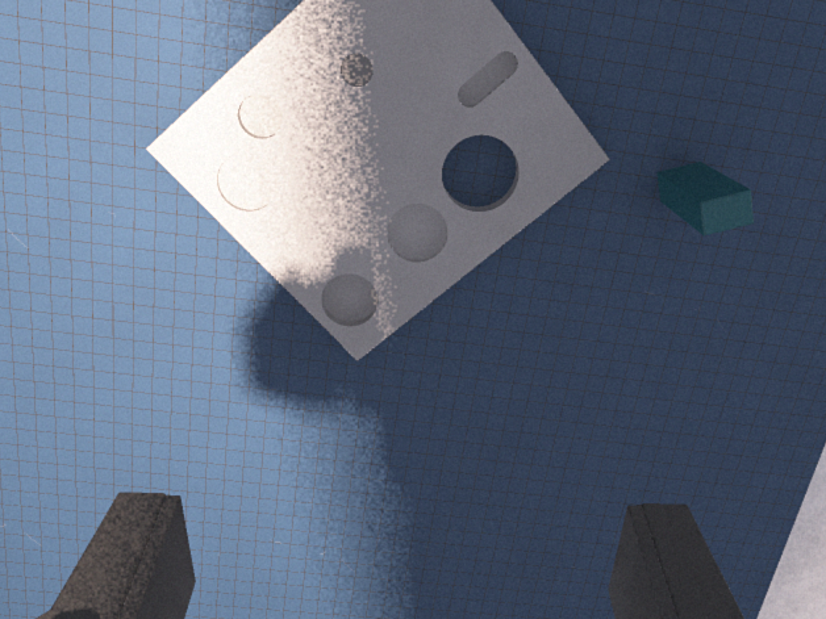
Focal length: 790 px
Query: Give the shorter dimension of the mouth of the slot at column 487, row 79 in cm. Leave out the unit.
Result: 1.4
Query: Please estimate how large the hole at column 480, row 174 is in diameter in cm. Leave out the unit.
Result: 4.5
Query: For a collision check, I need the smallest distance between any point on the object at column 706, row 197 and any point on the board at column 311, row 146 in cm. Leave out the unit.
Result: 3.3
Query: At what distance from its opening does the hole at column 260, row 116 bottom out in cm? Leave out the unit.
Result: 0.7
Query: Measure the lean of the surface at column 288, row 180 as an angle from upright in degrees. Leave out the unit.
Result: 90
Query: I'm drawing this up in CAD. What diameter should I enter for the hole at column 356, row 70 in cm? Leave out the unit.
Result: 1.8
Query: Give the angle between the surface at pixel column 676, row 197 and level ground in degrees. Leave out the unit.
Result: 90
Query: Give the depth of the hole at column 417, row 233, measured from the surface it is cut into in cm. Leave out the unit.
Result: 0.5
